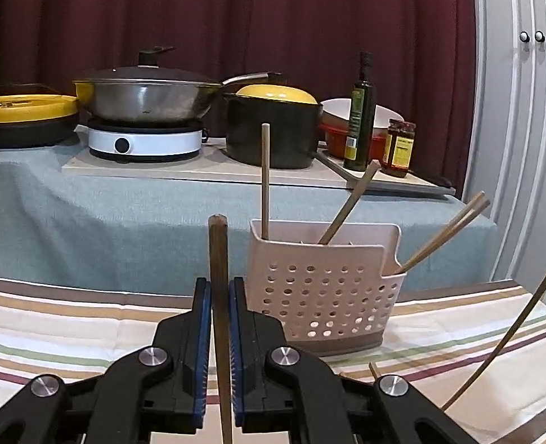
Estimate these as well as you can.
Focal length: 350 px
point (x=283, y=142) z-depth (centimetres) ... 72.1
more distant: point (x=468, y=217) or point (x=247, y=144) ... point (x=247, y=144)
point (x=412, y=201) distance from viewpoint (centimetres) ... 71.6
